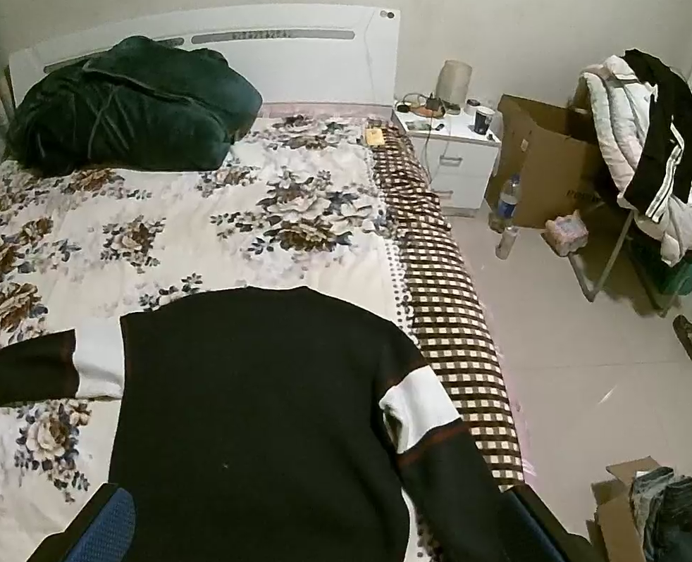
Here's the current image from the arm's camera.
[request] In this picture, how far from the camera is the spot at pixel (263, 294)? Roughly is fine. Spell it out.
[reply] Four feet.
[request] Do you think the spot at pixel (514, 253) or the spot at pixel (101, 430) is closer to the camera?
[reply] The spot at pixel (101, 430).
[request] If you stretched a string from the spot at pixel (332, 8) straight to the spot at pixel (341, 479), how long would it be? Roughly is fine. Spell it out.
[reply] Six feet.
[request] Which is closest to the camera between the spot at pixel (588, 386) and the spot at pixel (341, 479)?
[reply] The spot at pixel (341, 479).
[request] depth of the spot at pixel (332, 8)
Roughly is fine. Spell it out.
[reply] Six feet.
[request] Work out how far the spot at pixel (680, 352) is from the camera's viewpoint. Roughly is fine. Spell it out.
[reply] Seven feet.
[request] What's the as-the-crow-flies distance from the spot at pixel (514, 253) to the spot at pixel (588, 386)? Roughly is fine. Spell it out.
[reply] Three feet.
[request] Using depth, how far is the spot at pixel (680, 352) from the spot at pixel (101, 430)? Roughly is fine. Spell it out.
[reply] Nine feet.
